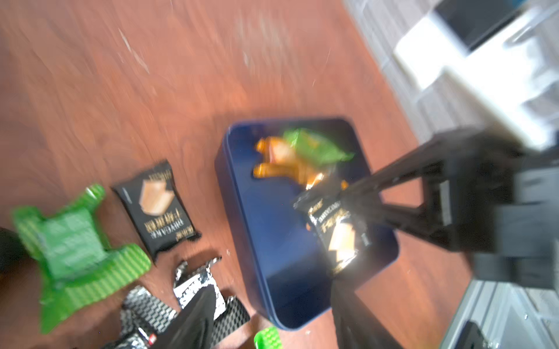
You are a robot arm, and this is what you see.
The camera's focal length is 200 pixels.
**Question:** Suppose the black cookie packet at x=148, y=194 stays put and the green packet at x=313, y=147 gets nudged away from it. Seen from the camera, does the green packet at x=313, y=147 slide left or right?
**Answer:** right

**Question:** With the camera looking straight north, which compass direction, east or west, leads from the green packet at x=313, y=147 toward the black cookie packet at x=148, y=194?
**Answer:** west

